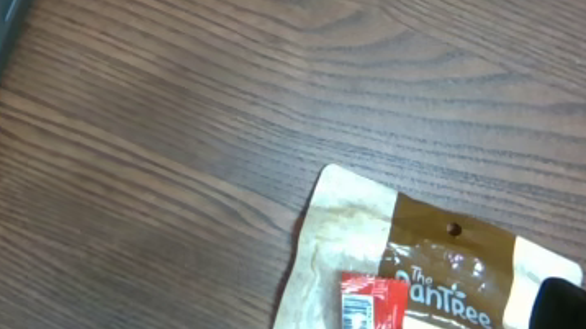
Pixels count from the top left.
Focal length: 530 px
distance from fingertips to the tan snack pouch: 9 inches
